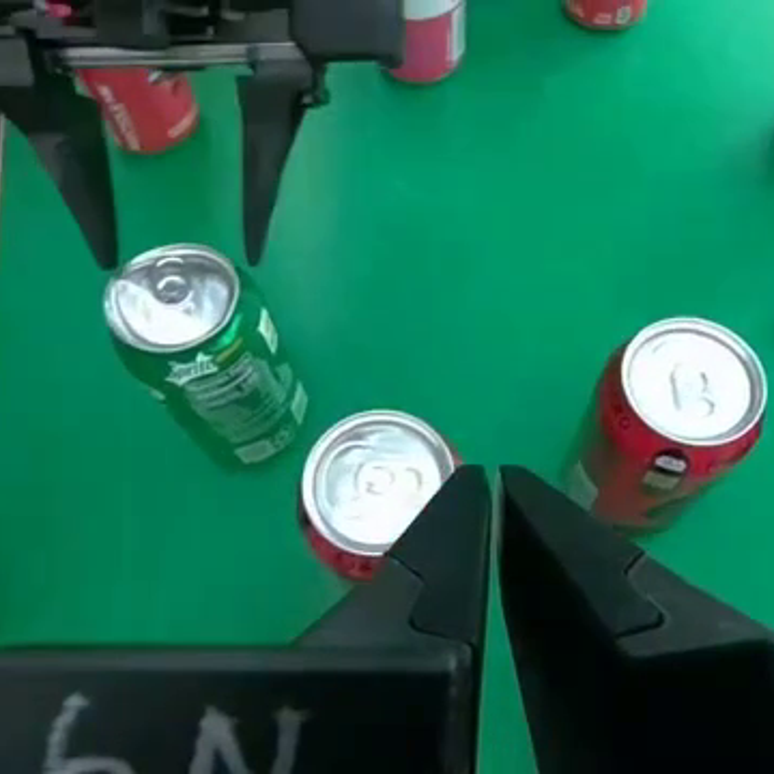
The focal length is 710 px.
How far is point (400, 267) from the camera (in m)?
0.437
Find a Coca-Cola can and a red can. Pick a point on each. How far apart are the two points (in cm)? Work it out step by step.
Coca-Cola can: at (381, 461), depth ≈ 25.4 cm
Red can: at (671, 426), depth ≈ 25.6 cm
Difference in the image plane ≈ 10.6 cm
Depth difference = 25.6 − 25.4 = 0.2 cm
Distance = √(difference in the image plane² + depth difference²) = √(10.6² + 0.2²) = 10.6 cm
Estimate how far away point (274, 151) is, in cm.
26.7
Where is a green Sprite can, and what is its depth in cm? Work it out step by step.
Position in the image: (190, 321)
Opposite edges: (160, 399), (261, 303)
Size in pixels = √((261 − 160)² + (399 − 303)²) = 139 px
Actual size ≈ 5.8 cm
Distance from the camera = focal length × actual size / size in pixels = 710 × 5.8 / 139 = 29.6 cm
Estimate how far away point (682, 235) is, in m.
0.442
